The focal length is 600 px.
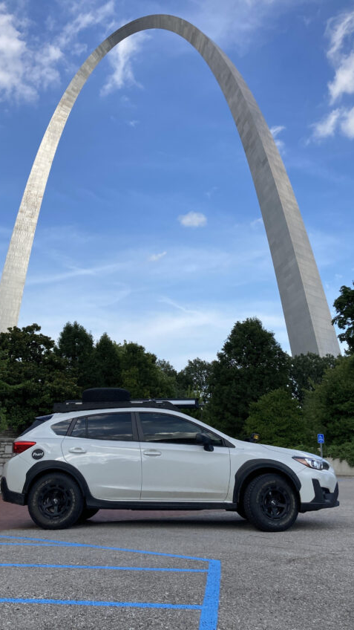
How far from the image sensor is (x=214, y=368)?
4836 centimetres

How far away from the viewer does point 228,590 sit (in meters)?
4.11

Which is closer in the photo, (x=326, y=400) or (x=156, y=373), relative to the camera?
(x=326, y=400)

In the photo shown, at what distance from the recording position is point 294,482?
749 cm

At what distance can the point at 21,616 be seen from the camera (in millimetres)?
3445

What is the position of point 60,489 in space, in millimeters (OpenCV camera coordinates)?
(-1494, 2228, 7719)

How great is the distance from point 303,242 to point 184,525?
3662 centimetres

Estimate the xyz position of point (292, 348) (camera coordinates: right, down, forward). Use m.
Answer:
(8.94, 2.60, 46.42)

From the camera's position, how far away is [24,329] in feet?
157

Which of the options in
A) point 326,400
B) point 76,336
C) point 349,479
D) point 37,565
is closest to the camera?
point 37,565

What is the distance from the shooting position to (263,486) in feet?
24.5

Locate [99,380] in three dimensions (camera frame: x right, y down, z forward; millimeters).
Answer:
(-8123, 6834, 62381)

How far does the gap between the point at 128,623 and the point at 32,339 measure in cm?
4530

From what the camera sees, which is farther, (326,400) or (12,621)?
(326,400)

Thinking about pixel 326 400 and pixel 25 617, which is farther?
pixel 326 400

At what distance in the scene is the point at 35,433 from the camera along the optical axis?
26.3 ft

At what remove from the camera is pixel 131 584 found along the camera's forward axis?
166 inches

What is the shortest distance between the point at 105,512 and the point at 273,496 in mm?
4168

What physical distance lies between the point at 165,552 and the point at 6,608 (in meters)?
2.34

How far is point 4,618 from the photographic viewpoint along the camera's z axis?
3412 millimetres

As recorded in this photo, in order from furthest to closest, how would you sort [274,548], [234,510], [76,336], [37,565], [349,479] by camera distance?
[76,336]
[349,479]
[234,510]
[274,548]
[37,565]

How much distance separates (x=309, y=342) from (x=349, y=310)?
48.4 ft

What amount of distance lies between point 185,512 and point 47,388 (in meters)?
36.4
